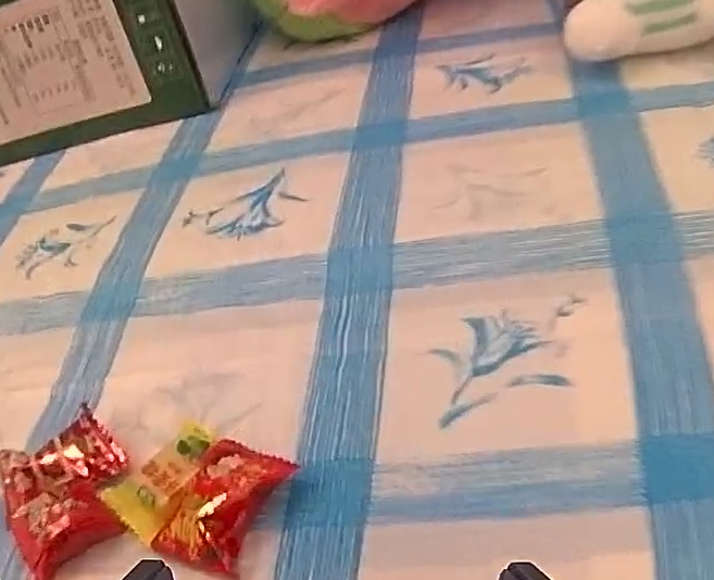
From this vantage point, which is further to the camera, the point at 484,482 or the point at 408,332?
the point at 408,332

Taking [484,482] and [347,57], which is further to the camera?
[347,57]

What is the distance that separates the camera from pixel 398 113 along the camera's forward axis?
44.3 centimetres

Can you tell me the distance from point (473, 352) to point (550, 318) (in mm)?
32

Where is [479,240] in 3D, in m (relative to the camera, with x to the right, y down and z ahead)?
(0.051, -0.021, 0.340)

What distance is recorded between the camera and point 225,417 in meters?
0.30

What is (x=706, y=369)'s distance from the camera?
10.23 inches

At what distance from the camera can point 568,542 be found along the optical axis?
0.23 metres

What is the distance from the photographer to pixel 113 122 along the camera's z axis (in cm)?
51.8

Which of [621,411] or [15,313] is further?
[15,313]

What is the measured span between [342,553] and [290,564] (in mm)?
17

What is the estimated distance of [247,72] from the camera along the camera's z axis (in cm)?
54.9

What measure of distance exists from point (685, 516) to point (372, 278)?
0.17 m

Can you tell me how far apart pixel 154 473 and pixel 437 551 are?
4.09 inches

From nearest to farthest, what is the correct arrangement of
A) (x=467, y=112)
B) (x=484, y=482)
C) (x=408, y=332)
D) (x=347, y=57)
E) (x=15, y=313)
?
1. (x=484, y=482)
2. (x=408, y=332)
3. (x=15, y=313)
4. (x=467, y=112)
5. (x=347, y=57)

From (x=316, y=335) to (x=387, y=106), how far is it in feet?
0.59

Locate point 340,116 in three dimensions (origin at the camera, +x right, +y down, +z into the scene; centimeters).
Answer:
(-0.9, -9.9, 45.7)

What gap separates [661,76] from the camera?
0.41 metres

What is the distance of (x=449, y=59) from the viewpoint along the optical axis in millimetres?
485

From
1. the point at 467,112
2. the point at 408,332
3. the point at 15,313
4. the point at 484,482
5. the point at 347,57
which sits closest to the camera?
the point at 484,482

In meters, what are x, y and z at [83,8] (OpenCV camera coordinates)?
(-0.168, -0.180, 0.468)

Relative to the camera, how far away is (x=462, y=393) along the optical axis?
28.1 cm

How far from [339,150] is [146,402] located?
0.18 m
